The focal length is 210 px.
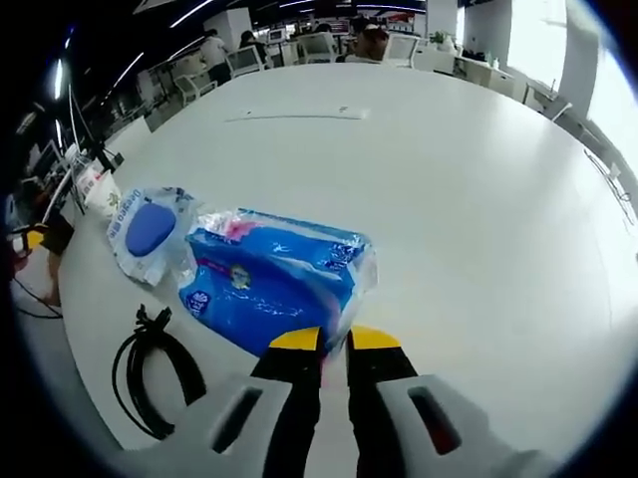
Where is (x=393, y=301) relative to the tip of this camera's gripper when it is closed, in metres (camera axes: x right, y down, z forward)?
(0.033, -0.009, 0.005)

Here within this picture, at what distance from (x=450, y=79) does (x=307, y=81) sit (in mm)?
510

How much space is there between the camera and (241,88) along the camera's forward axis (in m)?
0.551

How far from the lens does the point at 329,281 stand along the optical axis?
0.357ft

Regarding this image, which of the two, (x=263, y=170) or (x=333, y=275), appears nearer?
(x=333, y=275)

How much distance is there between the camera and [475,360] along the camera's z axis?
9.7 centimetres

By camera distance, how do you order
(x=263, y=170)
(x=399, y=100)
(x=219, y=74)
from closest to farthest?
(x=263, y=170) → (x=399, y=100) → (x=219, y=74)

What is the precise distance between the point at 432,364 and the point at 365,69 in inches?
30.19

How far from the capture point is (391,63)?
1500 millimetres

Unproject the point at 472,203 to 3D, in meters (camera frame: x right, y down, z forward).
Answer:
(0.144, -0.030, 0.174)

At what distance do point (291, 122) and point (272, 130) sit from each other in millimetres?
34

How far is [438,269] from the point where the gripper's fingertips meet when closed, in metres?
0.078

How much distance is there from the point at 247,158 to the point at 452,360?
0.987ft

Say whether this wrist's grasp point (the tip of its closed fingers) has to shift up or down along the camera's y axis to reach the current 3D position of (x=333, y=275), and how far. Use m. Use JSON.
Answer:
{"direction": "up", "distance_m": 0.033}

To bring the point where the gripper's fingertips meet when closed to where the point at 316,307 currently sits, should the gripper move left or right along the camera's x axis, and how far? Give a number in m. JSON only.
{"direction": "left", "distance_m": 0.018}

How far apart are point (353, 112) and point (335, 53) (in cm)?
239.2

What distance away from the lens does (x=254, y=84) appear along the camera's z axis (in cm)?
55.6

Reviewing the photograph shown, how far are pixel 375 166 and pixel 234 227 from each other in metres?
0.155

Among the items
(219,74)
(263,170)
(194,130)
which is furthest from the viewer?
(219,74)

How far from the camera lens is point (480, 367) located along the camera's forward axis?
0.093 meters

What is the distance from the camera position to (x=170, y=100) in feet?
10.183

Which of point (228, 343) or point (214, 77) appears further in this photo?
point (214, 77)

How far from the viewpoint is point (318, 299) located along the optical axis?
0.360 ft

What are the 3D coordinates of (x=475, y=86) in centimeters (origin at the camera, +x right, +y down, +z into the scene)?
(54.4, -54.6, 48.9)

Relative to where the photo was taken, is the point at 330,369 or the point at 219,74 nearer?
the point at 330,369

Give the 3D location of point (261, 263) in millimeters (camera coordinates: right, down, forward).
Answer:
(-39, 18, 119)

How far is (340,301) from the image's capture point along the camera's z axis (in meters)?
0.107
